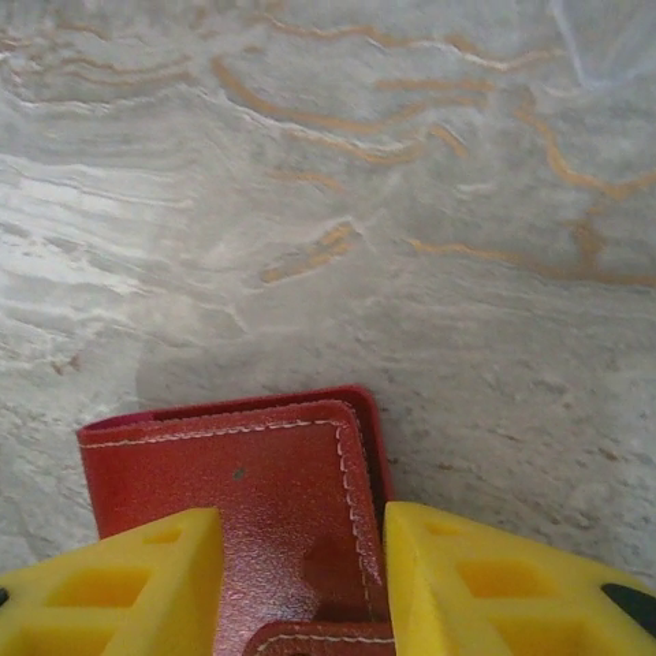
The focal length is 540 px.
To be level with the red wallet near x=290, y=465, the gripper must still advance 0.015 metres.
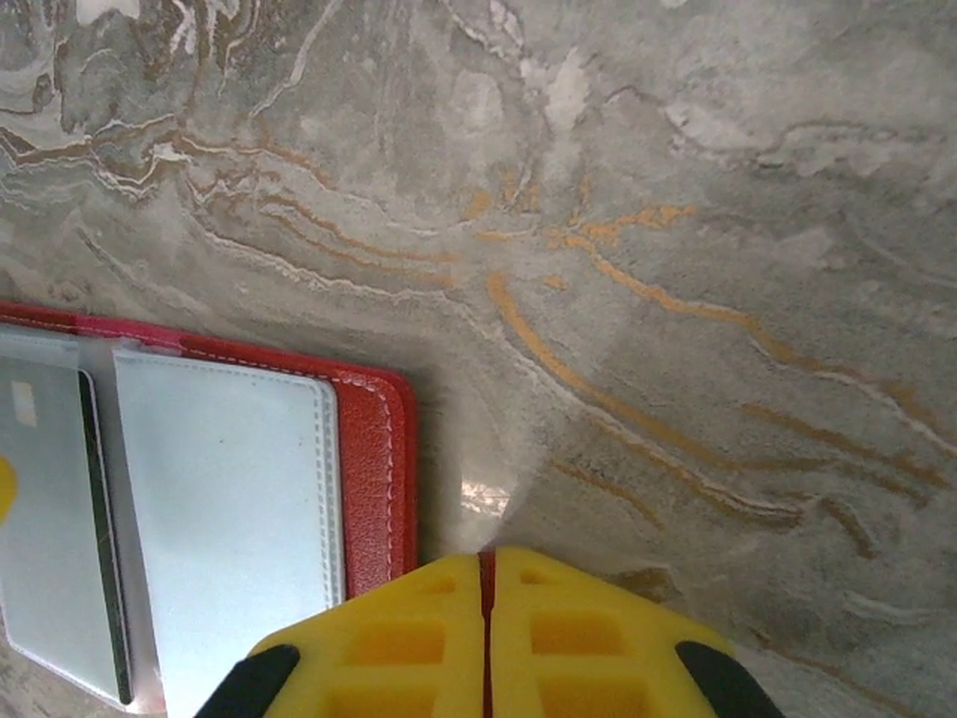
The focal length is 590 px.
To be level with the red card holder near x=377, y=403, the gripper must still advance 0.013 metres.
